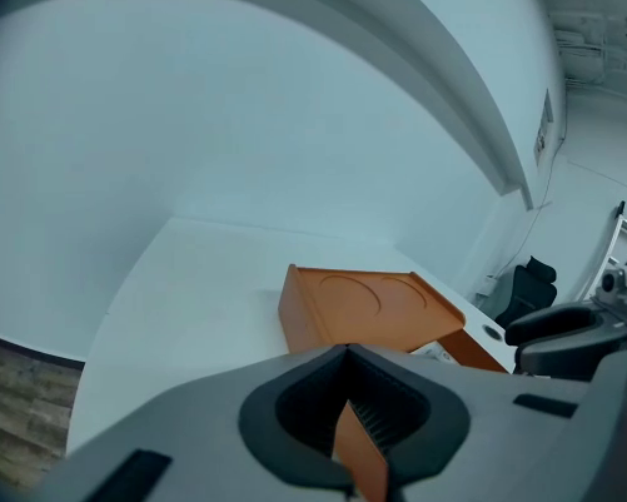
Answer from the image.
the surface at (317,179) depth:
54 centimetres
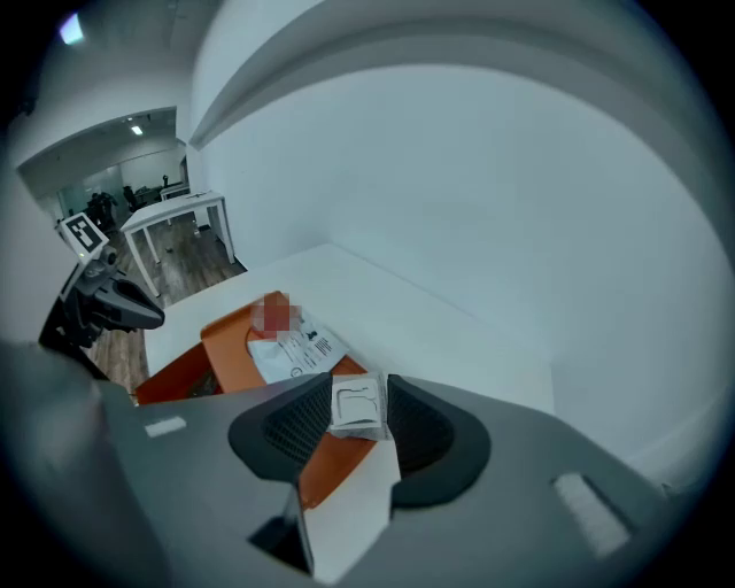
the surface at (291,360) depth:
18 centimetres
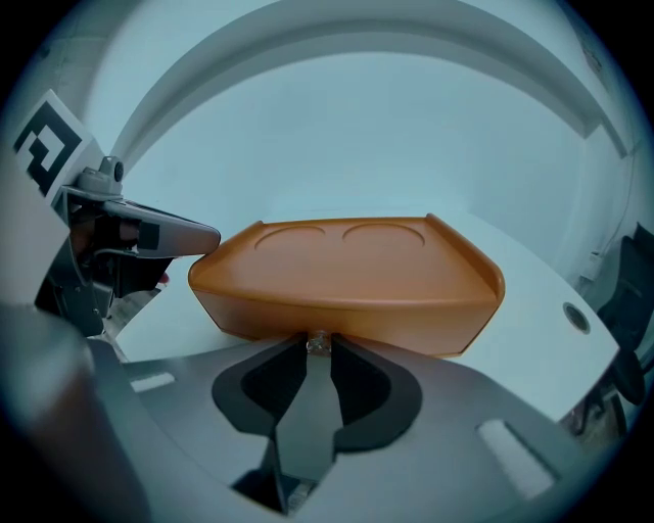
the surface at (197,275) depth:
13 centimetres
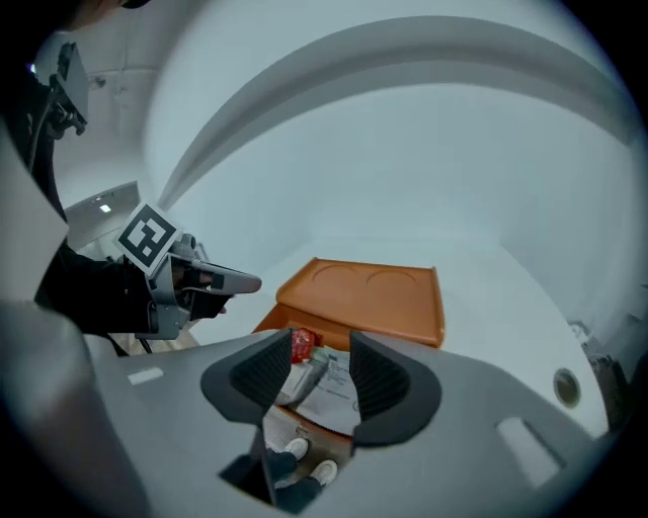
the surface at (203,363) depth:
5 centimetres
